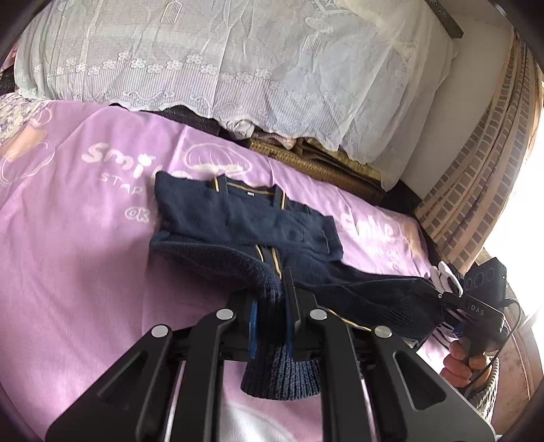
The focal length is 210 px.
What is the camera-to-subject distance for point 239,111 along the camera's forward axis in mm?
584

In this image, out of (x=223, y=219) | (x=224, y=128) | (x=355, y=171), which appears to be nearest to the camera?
(x=223, y=219)

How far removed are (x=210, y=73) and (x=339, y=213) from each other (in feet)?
1.821

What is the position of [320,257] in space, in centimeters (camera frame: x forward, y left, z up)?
(36.5, -9.1, -6.3)

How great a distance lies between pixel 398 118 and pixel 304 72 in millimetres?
458

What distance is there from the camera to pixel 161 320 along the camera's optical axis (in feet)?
0.570

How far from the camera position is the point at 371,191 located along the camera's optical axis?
2.907ft

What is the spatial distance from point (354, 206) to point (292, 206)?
0.223 metres

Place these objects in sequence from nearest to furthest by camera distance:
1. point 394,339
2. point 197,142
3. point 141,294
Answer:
1. point 394,339
2. point 141,294
3. point 197,142

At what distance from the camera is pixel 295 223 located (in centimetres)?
40.1

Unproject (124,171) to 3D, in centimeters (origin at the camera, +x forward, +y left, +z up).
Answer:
(28.8, 25.0, 8.8)

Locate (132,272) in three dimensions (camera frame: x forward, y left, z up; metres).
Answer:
(0.191, 0.152, -0.056)

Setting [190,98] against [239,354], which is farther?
[190,98]

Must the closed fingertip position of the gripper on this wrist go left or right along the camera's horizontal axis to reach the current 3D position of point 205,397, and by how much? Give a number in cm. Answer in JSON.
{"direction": "left", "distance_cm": 1.7}

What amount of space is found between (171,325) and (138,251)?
100 mm

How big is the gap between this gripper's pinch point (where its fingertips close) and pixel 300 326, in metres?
0.055

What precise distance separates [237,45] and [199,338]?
689mm

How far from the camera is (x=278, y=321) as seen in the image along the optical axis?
0.317ft

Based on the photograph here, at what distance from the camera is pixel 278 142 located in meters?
0.709

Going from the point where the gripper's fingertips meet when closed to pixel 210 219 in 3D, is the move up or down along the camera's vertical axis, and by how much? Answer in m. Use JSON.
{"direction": "up", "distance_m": 0.040}

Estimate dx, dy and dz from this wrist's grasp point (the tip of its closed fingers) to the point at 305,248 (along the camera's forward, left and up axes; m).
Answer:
(0.231, -0.062, -0.010)

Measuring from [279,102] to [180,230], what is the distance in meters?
0.521

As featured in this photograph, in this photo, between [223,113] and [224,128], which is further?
[224,128]

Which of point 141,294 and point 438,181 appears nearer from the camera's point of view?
point 141,294

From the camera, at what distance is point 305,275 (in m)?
0.313

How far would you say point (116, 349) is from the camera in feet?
0.414

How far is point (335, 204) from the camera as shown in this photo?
538mm
